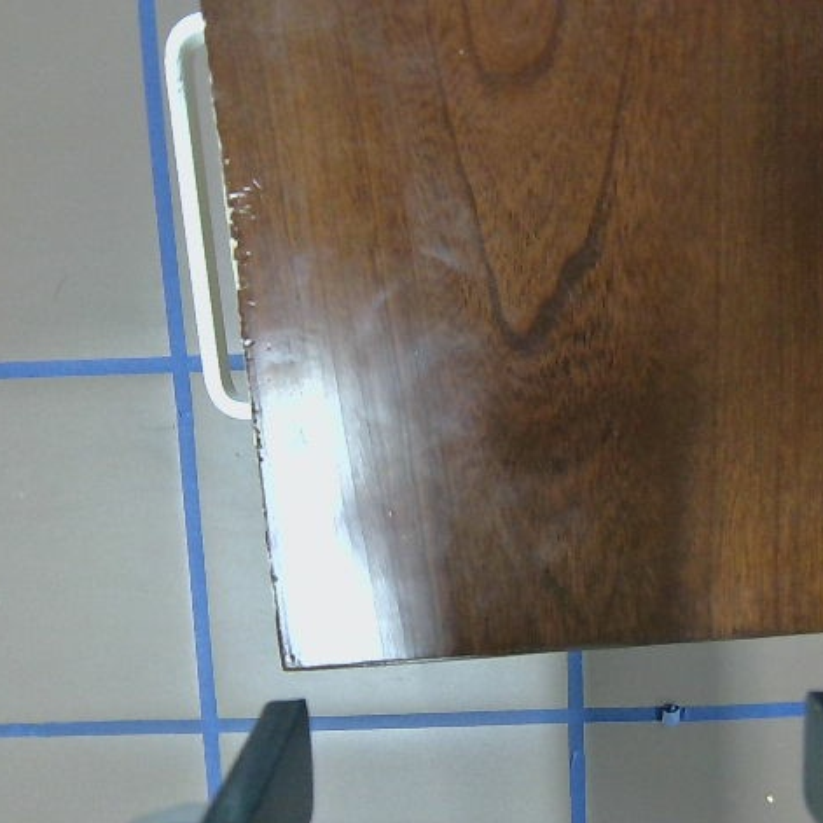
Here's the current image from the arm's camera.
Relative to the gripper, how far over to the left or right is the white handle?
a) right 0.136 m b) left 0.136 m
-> b
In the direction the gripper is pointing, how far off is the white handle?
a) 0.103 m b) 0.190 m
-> b
